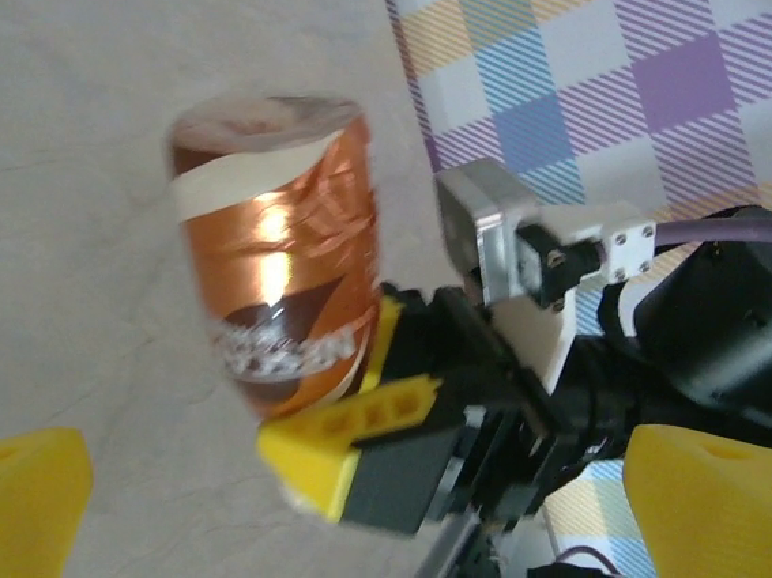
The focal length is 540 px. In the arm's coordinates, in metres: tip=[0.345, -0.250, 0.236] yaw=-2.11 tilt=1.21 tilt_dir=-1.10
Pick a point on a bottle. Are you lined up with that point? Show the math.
Bottle: at (281, 252)
Where the gripper would land if it went straight down: left of the picture
Gap right in the picture ≈ 0.012 m
Gap up in the picture ≈ 0.054 m
Picture right, in the arm's axes = (cos(yaw), sin(yaw)) = (cos(-2.11), sin(-2.11)) = (-0.513, -0.858)
Picture up, in the arm's axes = (-sin(yaw), cos(yaw)) = (0.858, -0.513)
Move = gap right × picture right + gap up × picture up = 0.012 × (-0.513, -0.858) + 0.054 × (0.858, -0.513) = (0.040, -0.038) m
New position = tip + move = (0.345, -0.250) + (0.040, -0.038) = (0.385, -0.288) m
Distance to move = √(0.040² + (-0.038)²) = 0.055 m
Lined up (within 0.02 m)? 0.055 ≥ 0.02, so no
